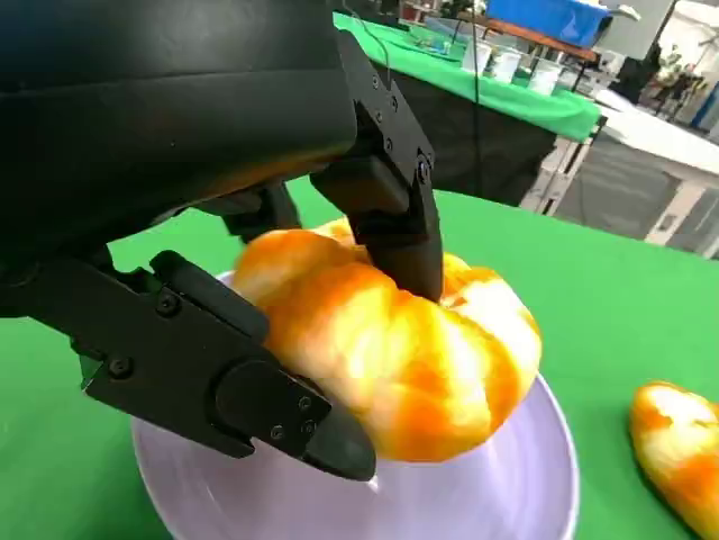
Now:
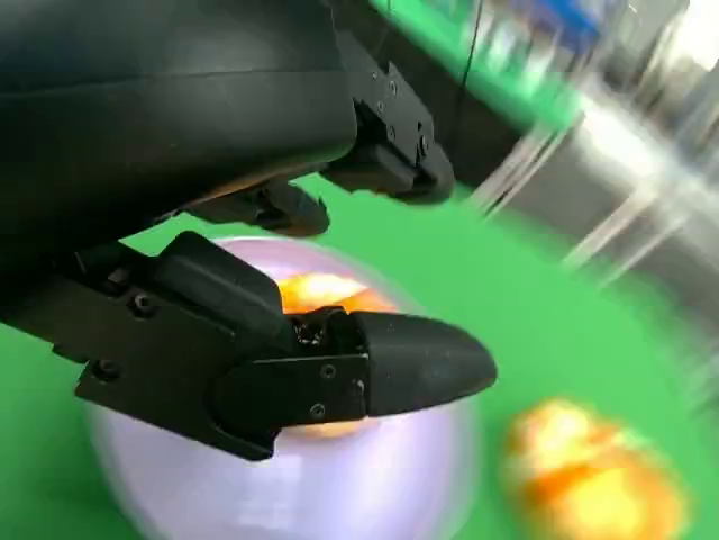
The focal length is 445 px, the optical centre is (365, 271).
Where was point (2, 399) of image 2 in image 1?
[32, 455]
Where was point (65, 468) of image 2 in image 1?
[104, 521]
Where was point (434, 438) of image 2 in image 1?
[534, 429]
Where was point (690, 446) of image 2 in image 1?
out of view
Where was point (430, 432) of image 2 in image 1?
[528, 424]
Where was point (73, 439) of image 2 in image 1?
[111, 487]
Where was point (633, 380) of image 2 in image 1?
out of view
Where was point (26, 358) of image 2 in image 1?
[57, 409]
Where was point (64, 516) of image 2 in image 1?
out of view
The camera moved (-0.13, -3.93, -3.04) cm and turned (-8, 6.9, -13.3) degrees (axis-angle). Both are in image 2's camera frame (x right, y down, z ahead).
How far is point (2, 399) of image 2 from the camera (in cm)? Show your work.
In image 1: (32, 455)
Lens distortion: small
With the camera's turn undone = (32, 455) rotated by (8, -6.9, 13.3) degrees = (-75, 310)
Shift in y = 310 - 399 = -89 px
Pixels from centre = 310 - 271 = 39 px
Depth = (focal length * move down - pixels from centre * move ahead) / shift = (445 * (-3.93) - 39 * (-3.04)) / (-89) = (-1748.85 - (-118.56)) / (-89) = -1630.29 / (-89) = 18.3 cm
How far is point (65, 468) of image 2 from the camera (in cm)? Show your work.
In image 1: (104, 521)
Lens distortion: small
With the camera's turn undone = (104, 521) rotated by (8, -6.9, 13.3) degrees = (-2, 390)
Shift in y = 390 - 468 = -78 px
Pixels from centre = 390 - 271 = 119 px
Depth = (focal length * move down - pixels from centre * move ahead) / shift = (445 * (-3.93) - 119 * (-3.04)) / (-78) = (-1748.85 - (-361.76)) / (-78) = -1387.09 / (-78) = 17.8 cm
